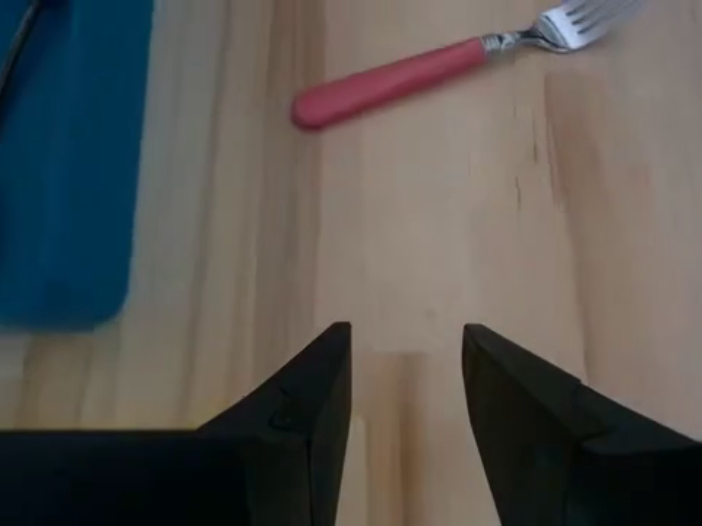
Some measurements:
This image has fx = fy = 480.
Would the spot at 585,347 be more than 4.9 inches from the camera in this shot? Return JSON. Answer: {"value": true}
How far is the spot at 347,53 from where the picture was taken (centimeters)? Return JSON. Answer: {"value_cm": 23.7}
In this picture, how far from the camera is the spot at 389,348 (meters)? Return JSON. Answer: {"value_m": 0.196}
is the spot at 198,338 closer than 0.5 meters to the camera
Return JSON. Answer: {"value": true}
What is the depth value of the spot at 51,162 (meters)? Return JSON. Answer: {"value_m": 0.220}
